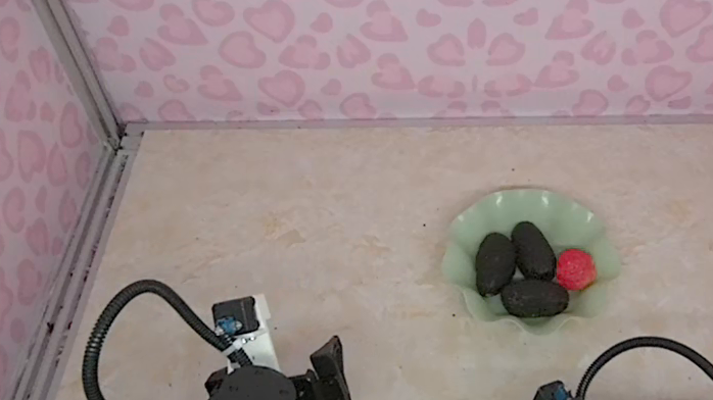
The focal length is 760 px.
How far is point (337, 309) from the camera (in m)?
1.02
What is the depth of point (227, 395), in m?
0.57
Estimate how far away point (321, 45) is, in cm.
115.6
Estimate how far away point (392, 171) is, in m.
1.18
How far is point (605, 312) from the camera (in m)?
1.00
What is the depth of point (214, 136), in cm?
122.6
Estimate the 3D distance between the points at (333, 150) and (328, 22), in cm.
20.4
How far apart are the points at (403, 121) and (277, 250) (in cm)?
30.8
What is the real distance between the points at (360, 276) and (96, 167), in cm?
51.0
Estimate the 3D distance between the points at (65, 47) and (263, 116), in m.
0.31
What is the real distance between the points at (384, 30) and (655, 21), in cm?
40.1
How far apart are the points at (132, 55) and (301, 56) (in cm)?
25.8
